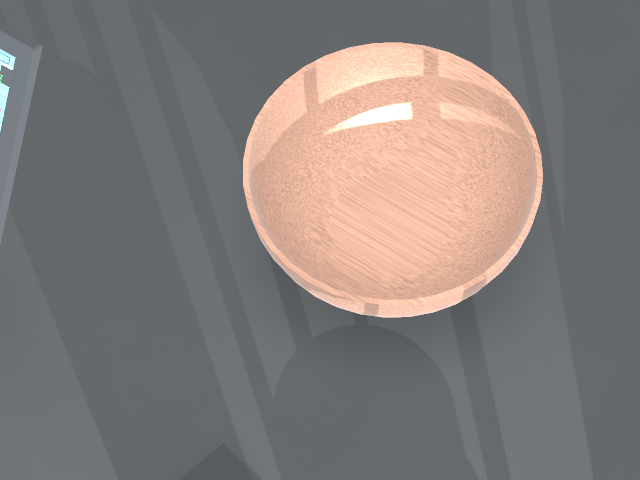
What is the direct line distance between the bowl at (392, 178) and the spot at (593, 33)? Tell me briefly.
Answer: Straight line: 154 mm.
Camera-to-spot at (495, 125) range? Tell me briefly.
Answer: Its depth is about 1175 mm.
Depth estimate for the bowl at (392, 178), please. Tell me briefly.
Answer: Roughly 1202 mm.
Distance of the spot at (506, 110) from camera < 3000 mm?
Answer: yep
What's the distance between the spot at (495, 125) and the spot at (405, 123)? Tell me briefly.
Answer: Approximately 55 mm.
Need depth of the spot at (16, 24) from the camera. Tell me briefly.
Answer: Around 1255 mm.
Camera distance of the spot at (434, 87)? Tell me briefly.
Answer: Depth: 1187 mm.
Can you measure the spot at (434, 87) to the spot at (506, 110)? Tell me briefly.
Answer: The distance is about 48 mm.
